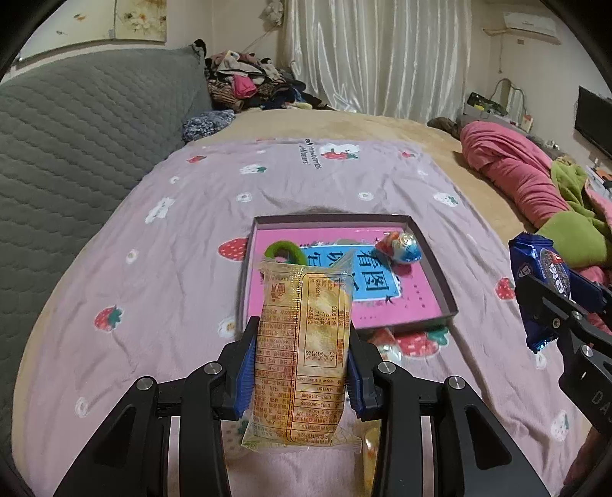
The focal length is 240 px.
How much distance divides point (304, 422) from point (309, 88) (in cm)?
255.3

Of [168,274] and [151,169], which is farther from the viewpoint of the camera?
[151,169]

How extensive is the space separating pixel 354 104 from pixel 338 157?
185.8 cm

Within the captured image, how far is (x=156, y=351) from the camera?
259 mm

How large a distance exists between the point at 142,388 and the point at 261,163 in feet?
2.17

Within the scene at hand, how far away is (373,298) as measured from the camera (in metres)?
0.34

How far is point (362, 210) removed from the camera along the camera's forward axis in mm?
477

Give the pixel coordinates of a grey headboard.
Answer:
(77, 153)

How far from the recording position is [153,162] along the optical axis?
0.75m

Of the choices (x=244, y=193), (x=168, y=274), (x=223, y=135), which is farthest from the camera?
(x=223, y=135)

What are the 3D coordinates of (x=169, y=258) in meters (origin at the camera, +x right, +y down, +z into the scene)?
(-0.241, -0.006, 0.382)

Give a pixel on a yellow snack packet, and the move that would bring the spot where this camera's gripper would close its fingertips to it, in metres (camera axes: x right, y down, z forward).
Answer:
(302, 352), offset (0.000, 0.002, -0.040)

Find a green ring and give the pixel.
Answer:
[285,252]

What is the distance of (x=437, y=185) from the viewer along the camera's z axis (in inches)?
22.97

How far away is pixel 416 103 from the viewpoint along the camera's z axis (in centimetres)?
204.7

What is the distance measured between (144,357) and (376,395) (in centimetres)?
31.3

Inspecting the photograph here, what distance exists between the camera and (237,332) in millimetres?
299

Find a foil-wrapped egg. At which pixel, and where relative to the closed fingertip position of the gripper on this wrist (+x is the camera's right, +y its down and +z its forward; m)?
(402,245), offset (0.159, -0.061, 0.221)

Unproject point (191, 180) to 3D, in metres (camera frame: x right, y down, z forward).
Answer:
(-0.306, -0.225, 0.573)

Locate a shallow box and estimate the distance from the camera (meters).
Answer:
(440, 275), 0.335 meters

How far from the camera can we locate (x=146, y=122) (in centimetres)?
67.2

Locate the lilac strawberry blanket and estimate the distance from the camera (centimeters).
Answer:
(161, 268), 36.5 centimeters

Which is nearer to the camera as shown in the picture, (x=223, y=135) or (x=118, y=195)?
(x=118, y=195)
